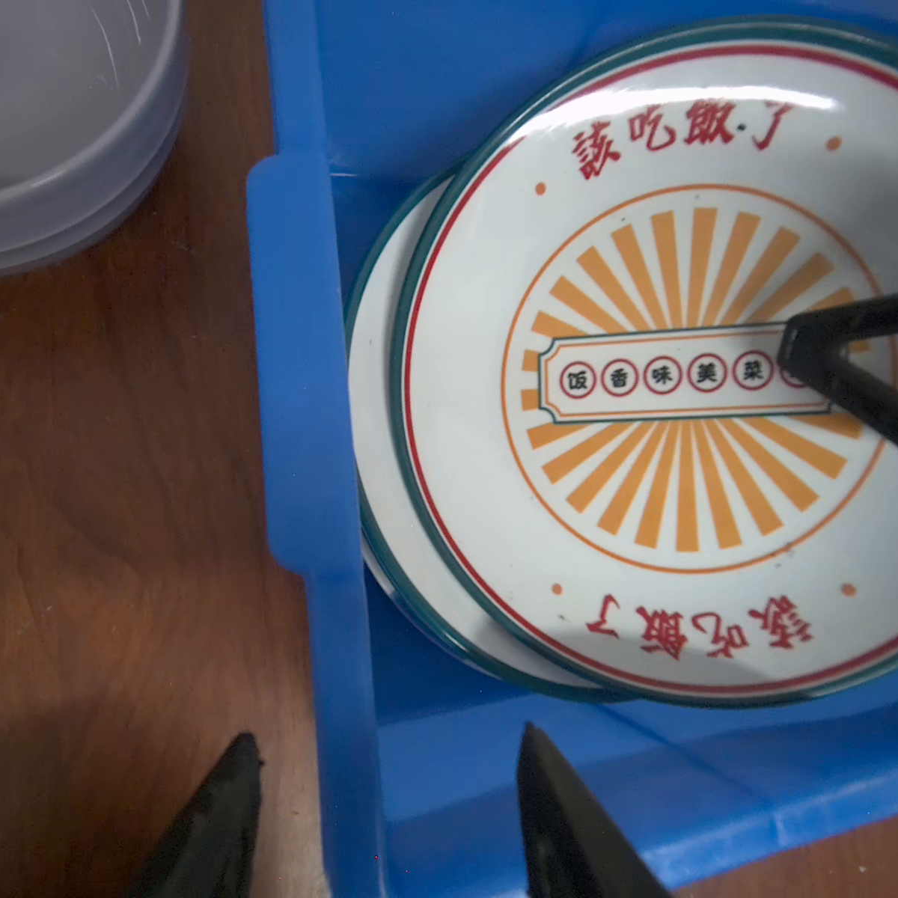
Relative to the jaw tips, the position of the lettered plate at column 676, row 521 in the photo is higher.
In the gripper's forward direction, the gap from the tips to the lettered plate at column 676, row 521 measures 8.1 cm.
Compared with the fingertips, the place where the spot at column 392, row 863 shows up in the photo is lower.
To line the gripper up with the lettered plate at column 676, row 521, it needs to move 9.7 cm right.
